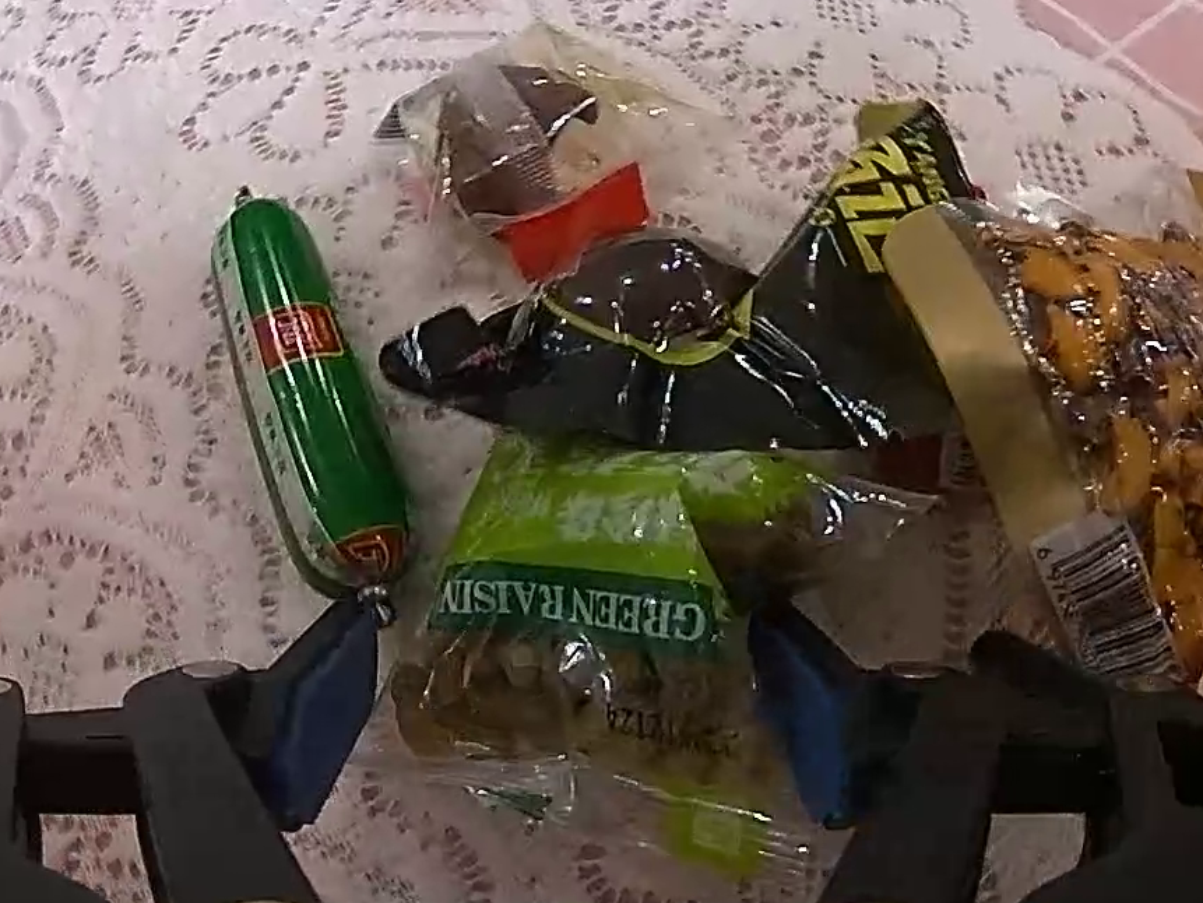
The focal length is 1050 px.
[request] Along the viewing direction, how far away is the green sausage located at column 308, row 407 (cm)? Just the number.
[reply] 17.0
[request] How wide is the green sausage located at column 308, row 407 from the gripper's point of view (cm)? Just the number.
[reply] 2.1
